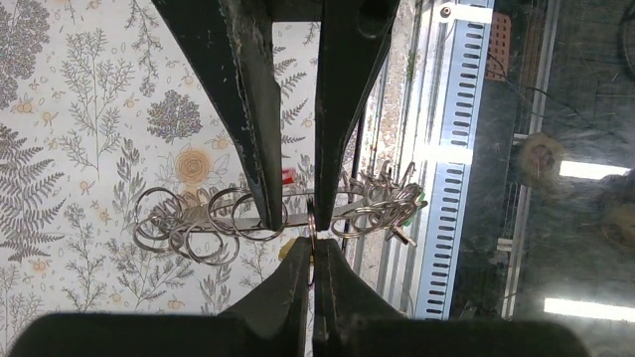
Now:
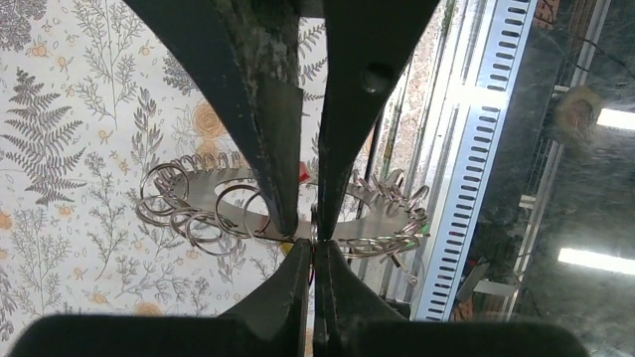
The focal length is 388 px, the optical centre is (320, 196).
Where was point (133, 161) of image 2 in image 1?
[115, 210]
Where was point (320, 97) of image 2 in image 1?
[299, 140]
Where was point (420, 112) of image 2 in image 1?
[395, 149]
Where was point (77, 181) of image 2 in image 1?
[54, 234]
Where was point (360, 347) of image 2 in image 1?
on the gripper
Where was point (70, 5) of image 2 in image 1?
[58, 65]
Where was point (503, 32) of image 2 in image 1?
[462, 74]
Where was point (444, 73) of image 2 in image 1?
[413, 112]
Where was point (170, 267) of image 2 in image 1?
hidden
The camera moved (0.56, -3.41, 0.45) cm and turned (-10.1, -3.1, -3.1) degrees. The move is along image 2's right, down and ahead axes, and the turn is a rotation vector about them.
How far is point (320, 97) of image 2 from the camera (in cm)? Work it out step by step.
In image 1: (299, 140)
Lens distortion: small
Without the rotation = (299, 140) rotated by (10.1, 3.1, 3.1) degrees = (325, 67)
Disparity in y = 67 - 97 = -30 px
Pixels from centre = 67 - 196 = -129 px
Depth = (focal length * move down - pixels from centre * move ahead) / disparity = (388 * (-3.41) - (-129) * 0.45) / (-30) = (-1323.08 - (-58.05)) / (-30) = -1265.03 / (-30) = 42.2 cm
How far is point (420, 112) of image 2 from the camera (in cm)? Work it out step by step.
In image 1: (395, 149)
Lens distortion: small
Without the rotation = (395, 149) rotated by (10.1, 3.1, 3.1) degrees = (425, 81)
Disparity in y = 81 - 112 = -31 px
Pixels from centre = 81 - 196 = -115 px
Depth = (focal length * move down - pixels from centre * move ahead) / disparity = (388 * (-3.41) - (-115) * 0.45) / (-31) = (-1323.08 - (-51.75)) / (-31) = -1271.33 / (-31) = 41.0 cm
